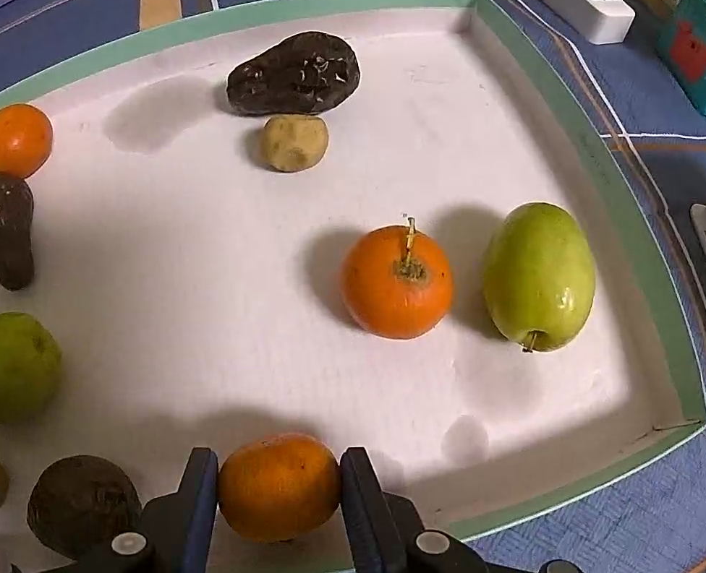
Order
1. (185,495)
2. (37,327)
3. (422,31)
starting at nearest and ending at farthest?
1. (185,495)
2. (37,327)
3. (422,31)

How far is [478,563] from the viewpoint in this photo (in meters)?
0.070

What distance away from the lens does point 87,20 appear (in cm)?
21.9

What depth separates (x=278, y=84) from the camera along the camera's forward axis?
0.548ft

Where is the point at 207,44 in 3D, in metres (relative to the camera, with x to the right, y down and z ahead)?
(-0.065, -0.123, 0.190)

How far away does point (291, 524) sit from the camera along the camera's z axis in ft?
0.328

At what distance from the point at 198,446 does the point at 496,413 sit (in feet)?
0.333

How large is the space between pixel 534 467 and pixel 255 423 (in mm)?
98

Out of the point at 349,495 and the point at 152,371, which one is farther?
the point at 152,371

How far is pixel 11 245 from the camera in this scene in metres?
0.137

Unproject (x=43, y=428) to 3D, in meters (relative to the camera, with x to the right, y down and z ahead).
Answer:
(-0.113, 0.051, 0.129)

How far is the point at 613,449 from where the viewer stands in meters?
0.140

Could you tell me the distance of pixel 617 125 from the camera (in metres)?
0.203

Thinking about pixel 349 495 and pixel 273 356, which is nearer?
pixel 349 495

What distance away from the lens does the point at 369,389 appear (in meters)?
0.143

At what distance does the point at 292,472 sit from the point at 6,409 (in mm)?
98

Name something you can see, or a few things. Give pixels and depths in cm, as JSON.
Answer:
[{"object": "white tray", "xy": [587, 160], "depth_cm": 16.9}, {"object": "green apple", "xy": [539, 277], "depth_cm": 12.4}, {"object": "small pale knobbly fruit", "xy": [295, 141], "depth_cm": 15.5}, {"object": "tangerine-like orange fruit", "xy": [279, 487], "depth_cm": 10.1}]

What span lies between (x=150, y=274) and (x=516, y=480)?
5.95 inches
